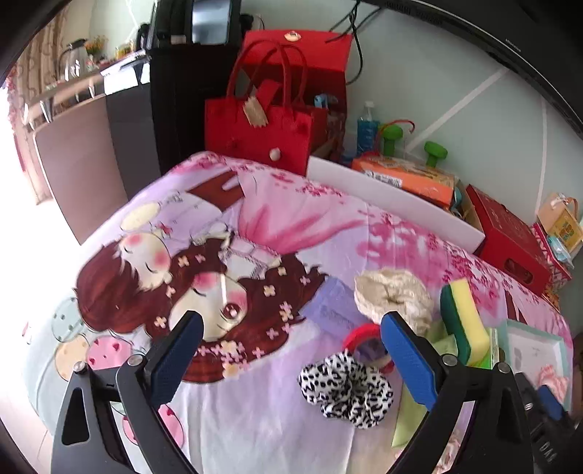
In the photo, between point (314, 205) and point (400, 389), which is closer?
point (400, 389)

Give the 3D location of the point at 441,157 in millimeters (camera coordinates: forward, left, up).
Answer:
(488, -429, 265)

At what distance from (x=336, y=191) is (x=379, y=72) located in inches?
17.29

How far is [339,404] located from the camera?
150 millimetres

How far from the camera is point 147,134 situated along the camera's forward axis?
16.50 inches

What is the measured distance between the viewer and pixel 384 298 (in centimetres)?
19.9

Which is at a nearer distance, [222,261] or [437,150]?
[222,261]

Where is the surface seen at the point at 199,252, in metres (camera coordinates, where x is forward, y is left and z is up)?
(0.259, 0.111, -0.002)

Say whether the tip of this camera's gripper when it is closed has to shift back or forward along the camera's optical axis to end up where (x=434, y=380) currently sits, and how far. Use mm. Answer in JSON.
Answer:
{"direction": "back", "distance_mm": 74}

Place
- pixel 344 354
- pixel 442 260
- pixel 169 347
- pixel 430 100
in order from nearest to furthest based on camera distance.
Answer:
pixel 169 347 → pixel 344 354 → pixel 442 260 → pixel 430 100

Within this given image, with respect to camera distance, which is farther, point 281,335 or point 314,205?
point 314,205

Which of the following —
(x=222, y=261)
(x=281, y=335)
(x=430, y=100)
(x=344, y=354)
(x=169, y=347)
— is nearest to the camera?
(x=169, y=347)

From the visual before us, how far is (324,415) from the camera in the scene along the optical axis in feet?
0.498

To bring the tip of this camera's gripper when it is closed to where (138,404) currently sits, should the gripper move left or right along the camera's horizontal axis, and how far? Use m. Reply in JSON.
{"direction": "left", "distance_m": 0.045}

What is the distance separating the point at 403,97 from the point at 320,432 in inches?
29.53

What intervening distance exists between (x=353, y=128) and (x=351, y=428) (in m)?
0.725

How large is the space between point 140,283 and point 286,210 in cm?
23.2

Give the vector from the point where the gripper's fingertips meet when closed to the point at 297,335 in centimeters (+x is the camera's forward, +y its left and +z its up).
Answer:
(8.0, -0.7, -4.9)

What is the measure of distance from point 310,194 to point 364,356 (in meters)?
0.278

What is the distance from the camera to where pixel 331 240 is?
0.310 meters

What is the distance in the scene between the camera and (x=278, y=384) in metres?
0.176

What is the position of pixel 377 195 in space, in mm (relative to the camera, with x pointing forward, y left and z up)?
(404, -170, 107)

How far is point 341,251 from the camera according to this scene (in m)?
0.299

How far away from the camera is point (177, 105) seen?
42.0 centimetres

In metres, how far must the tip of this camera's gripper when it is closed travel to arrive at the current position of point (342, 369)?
0.068

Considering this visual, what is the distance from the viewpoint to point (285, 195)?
0.369 m

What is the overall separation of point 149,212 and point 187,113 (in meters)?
0.363
